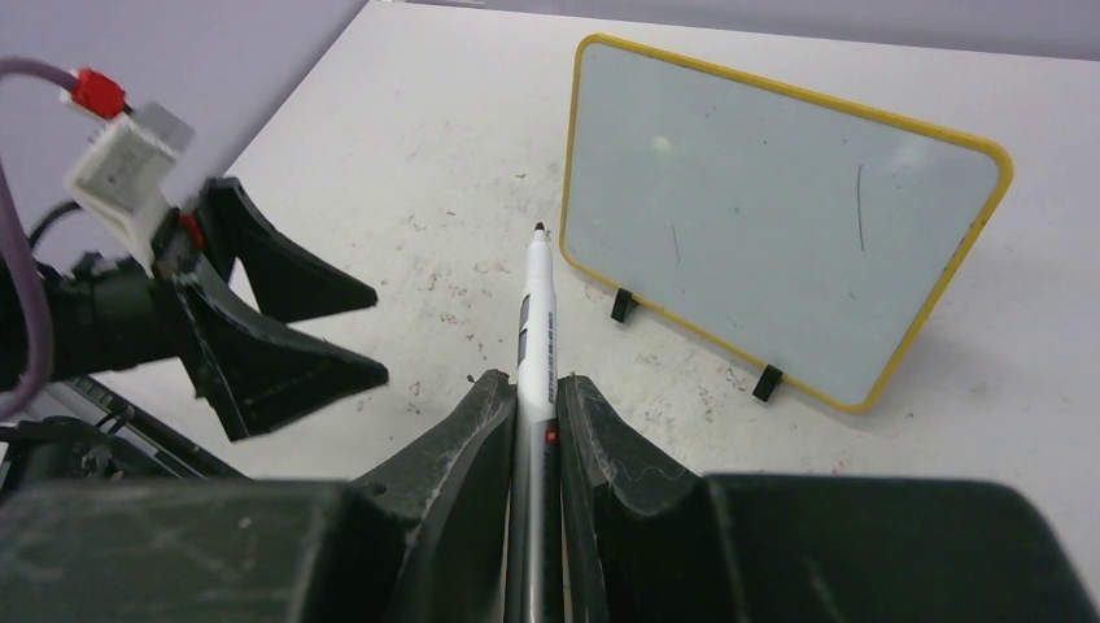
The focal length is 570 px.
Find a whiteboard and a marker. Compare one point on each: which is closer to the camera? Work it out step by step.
Whiteboard: at (781, 208), depth ~ 38.5 cm
Marker: at (532, 578), depth ~ 9.4 cm
Compare the depths: 9.4 < 38.5
Closer: marker
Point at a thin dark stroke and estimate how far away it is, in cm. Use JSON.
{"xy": [860, 165], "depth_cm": 34.0}
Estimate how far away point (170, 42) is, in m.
0.72
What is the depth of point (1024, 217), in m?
0.48
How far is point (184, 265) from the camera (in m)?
0.27
